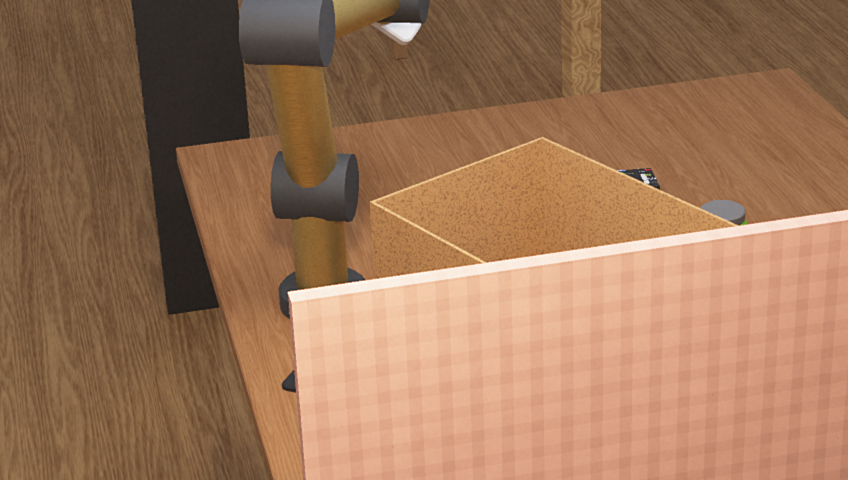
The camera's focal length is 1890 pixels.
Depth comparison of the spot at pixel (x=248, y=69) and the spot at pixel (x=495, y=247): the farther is the spot at pixel (x=248, y=69).
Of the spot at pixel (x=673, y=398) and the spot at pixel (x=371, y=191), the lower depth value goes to the spot at pixel (x=673, y=398).
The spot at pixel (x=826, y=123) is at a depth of 316 centimetres.
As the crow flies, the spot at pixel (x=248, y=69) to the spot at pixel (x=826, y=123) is 308 centimetres.
